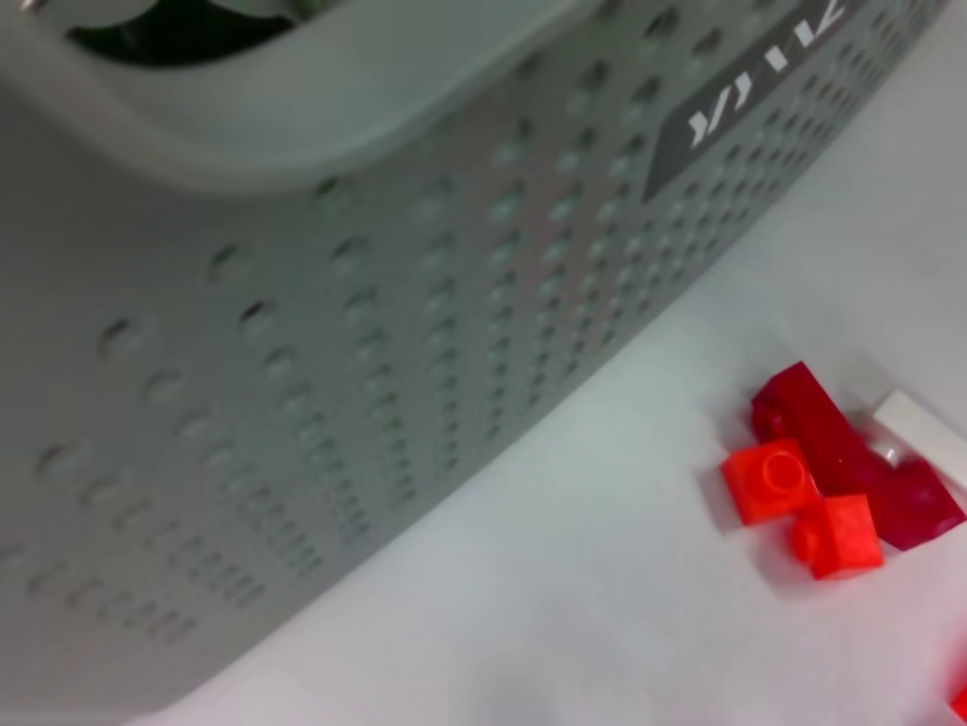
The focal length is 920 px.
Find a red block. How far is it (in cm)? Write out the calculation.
Position in the image: (771, 483)
Edge pixels: (732, 495), (805, 465)
Span in the image = sqrt((805 - 732)^2 + (495 - 465)^2) = 79 px
Actual span: about 1.7 cm
Distance from the camera = focal length * actual span / span in the image = 920 * 1.7 / 79 = 19.8 cm
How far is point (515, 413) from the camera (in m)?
0.18
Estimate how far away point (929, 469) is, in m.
0.20
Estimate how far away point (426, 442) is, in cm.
15.1
